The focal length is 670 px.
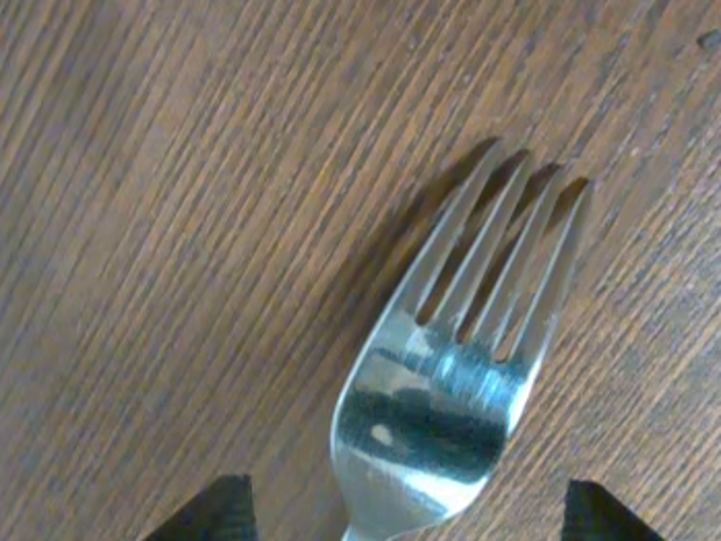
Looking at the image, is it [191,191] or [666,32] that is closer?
[666,32]

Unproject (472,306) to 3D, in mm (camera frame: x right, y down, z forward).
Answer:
(20, 6, 116)

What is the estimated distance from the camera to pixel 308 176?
0.400ft

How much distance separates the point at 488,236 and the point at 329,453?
0.164 ft

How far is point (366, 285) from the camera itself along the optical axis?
121 mm

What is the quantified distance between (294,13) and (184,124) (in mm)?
29

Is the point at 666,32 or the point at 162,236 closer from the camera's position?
the point at 666,32

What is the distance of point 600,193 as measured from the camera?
11.0 centimetres

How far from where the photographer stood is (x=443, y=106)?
4.53 inches

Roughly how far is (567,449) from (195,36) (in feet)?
0.33

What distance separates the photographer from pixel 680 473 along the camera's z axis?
11.1cm

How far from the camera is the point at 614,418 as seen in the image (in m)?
0.11

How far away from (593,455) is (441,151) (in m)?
0.06

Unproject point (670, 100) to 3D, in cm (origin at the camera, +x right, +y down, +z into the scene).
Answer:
(5.1, -2.8, 10.6)

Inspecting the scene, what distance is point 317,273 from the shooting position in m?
0.12

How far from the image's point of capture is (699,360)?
10.9 cm

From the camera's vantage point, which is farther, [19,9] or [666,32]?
[19,9]

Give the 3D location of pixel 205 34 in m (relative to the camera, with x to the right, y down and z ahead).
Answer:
(-0.028, -0.043, 0.124)

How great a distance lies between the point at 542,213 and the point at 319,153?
0.04 meters

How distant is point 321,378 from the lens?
0.12m

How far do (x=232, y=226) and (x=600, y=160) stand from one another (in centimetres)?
6.7
